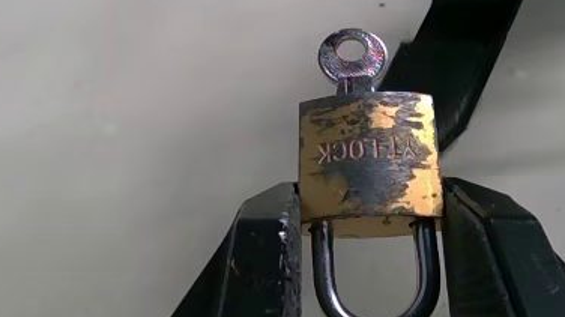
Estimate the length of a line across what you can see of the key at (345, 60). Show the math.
Real span ~ 1.3 cm
Edge pixels: (317, 60), (388, 60)
Span in the image = 388 - 317 = 71 px
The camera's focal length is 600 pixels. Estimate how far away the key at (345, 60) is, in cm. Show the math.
Distance = focal length * real span / span in the image = 600 * 1.3 / 71 = 11.0 cm
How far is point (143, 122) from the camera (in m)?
0.251
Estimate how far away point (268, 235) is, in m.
0.078
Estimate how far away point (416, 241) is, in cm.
9.8
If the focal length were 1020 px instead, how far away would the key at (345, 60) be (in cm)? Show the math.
Distance = focal length * real span / span in the image = 1020 * 1.3 / 71 = 18.7 cm
